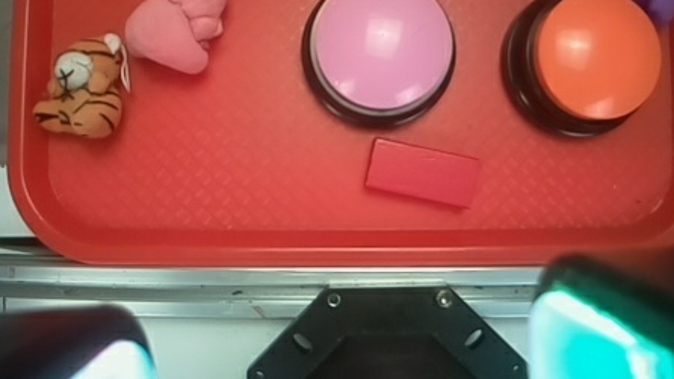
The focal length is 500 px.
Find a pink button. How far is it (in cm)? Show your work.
Location: (380, 44)
Edge pixels: (309, 46), (454, 46)
Size in pixels = 454 − 309 = 145 px
Real size ≈ 7.7 cm
Distance = focal length × real size / size in pixels = 500 × 7.7 / 145 = 26.6 cm
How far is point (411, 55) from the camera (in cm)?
26.2
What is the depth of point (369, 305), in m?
0.268
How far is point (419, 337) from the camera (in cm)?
25.9
